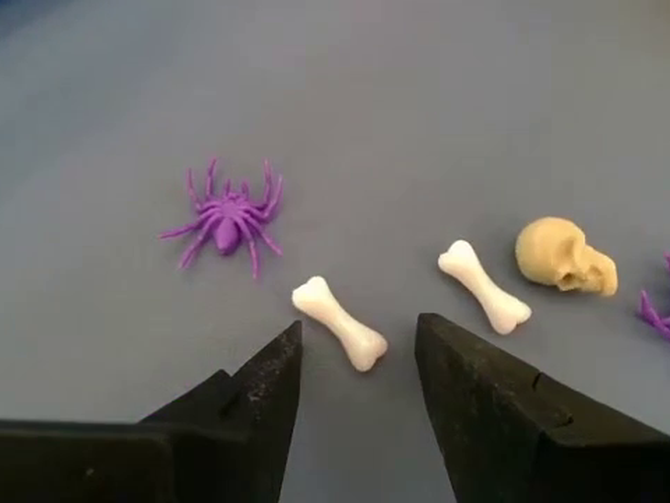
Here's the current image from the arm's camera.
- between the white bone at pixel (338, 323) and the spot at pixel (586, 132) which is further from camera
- It's the spot at pixel (586, 132).
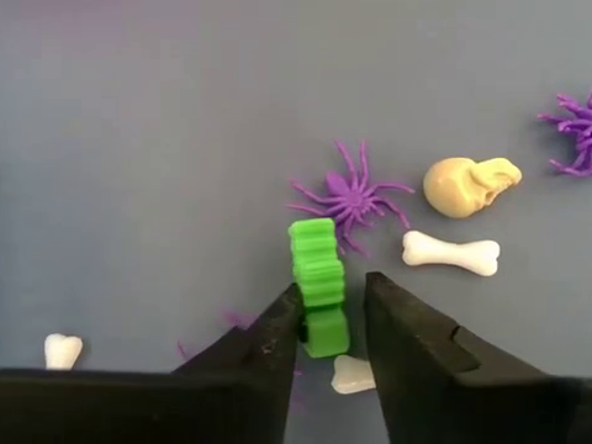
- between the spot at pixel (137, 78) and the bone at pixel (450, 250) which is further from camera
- It's the spot at pixel (137, 78).
